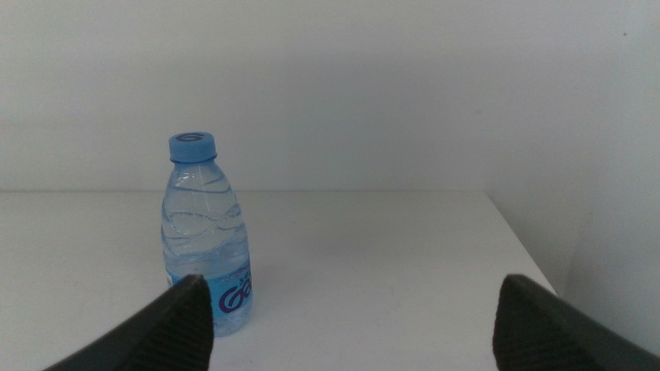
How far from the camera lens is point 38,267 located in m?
0.478

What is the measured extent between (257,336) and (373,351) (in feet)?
0.311

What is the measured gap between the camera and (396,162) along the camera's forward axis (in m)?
0.630

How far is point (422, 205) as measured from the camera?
2.006 feet

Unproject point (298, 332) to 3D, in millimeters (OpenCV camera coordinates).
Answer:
(-20, 119, 385)

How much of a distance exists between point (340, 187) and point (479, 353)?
0.326m

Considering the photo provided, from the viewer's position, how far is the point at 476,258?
19.33 inches

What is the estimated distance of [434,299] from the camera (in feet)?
1.399

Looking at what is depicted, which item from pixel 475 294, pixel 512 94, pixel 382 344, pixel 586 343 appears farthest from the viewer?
pixel 512 94

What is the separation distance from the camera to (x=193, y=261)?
34.6 centimetres

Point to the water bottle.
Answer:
[206,247]

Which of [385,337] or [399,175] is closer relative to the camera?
[385,337]

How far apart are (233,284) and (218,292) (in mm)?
13

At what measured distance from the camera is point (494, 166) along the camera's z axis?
2.074 ft

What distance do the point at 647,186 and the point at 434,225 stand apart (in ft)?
0.757

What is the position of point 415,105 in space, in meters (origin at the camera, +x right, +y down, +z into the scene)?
(0.118, -0.106, 0.598)

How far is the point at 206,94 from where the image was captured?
592 mm

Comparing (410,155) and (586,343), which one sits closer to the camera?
(586,343)
